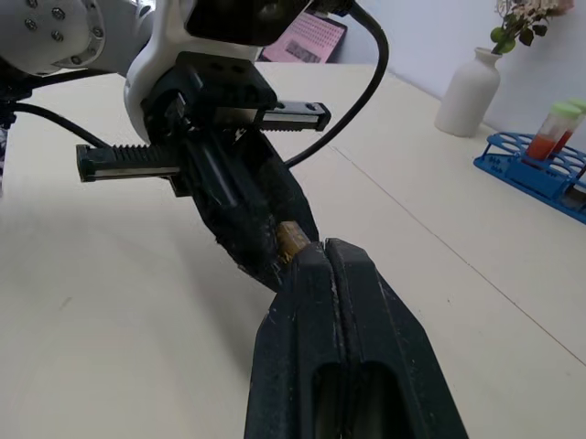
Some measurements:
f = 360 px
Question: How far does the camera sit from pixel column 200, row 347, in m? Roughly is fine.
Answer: 0.23 m.

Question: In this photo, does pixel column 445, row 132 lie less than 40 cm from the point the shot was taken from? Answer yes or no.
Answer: No.

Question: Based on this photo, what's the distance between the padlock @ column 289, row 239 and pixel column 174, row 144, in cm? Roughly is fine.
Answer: 7 cm.

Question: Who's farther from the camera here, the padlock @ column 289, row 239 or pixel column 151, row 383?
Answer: Pixel column 151, row 383.

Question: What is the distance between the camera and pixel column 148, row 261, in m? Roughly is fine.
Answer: 0.28 m.

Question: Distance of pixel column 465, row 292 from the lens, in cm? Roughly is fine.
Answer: 31 cm.

